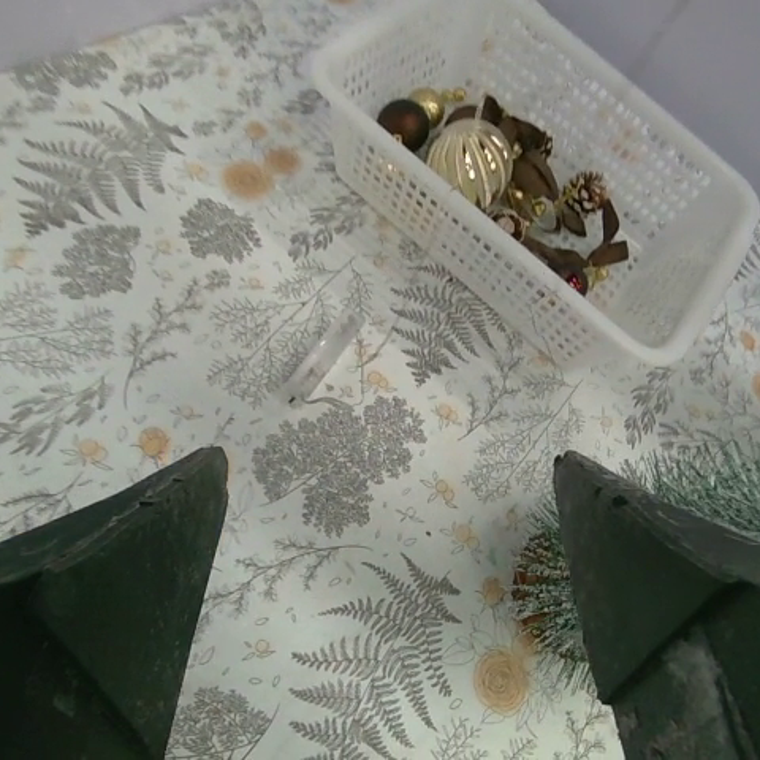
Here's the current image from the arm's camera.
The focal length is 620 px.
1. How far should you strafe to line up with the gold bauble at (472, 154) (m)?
Just about 0.063 m right.
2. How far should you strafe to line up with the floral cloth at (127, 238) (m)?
Just about 0.198 m left.
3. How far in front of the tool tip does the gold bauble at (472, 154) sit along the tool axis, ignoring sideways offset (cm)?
38.7 cm more.
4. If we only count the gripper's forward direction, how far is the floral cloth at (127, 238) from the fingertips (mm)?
Around 295 mm to go.
